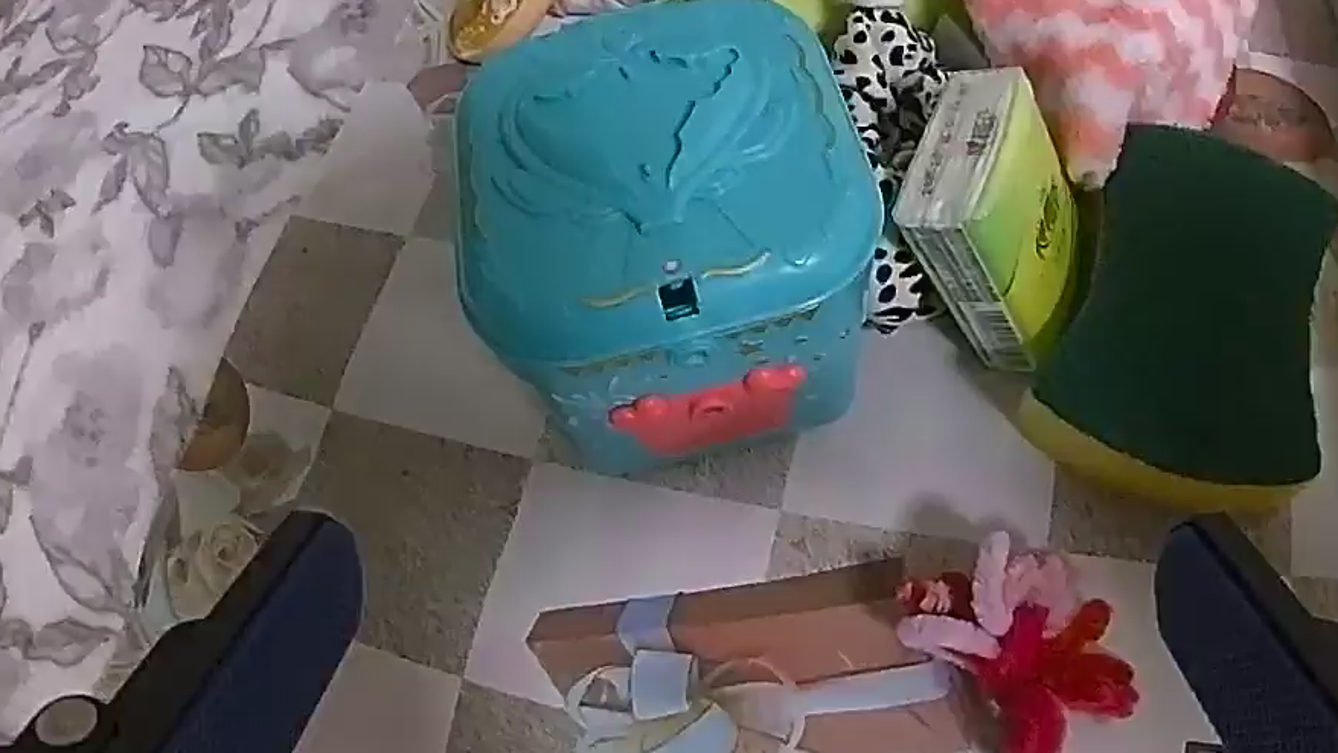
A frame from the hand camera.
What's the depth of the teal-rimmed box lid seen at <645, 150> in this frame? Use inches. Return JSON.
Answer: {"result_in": 6.9}
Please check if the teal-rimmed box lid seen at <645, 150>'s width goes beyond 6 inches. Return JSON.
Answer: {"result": false}
